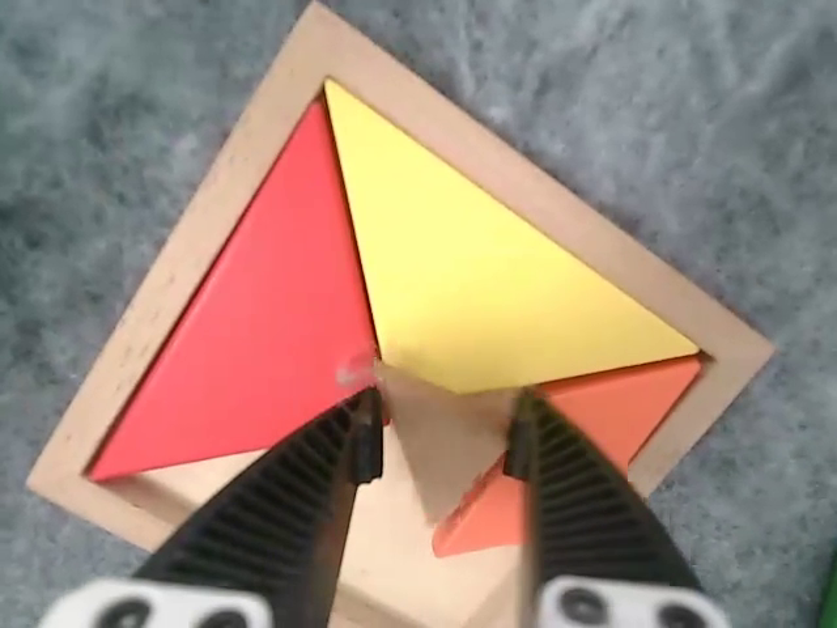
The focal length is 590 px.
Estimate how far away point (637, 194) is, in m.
0.13
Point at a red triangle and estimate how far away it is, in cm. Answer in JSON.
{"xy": [251, 359], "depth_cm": 13.1}
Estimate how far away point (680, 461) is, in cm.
14.9
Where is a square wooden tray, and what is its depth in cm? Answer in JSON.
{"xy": [394, 582], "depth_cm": 15.4}
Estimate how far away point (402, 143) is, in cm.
11.9
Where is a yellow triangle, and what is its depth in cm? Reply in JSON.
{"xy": [484, 306], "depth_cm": 12.8}
